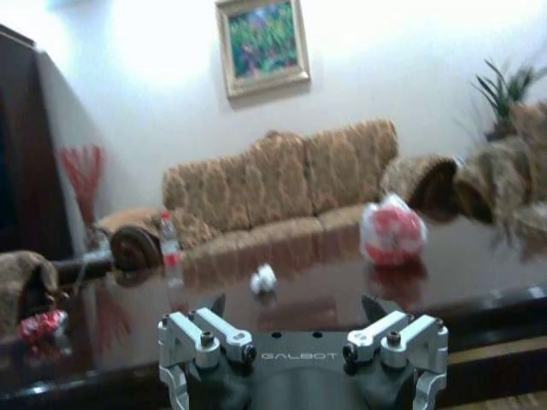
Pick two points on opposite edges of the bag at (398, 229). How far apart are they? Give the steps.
Real size ≈ 16.4 cm
Edge pixels: (360, 229), (426, 229)
Size in pixels = 426 - 360 = 66 px
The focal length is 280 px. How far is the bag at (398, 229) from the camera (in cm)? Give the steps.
Distance = focal length · real size / size in pixels = 280 · 16.4 / 66 = 69.6 cm
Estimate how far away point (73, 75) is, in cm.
263.6
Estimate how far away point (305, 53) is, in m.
2.478
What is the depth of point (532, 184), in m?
1.207
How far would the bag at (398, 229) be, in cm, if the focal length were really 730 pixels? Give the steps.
Distance = focal length · real size / size in pixels = 730 · 16.4 / 66 = 181.4 cm
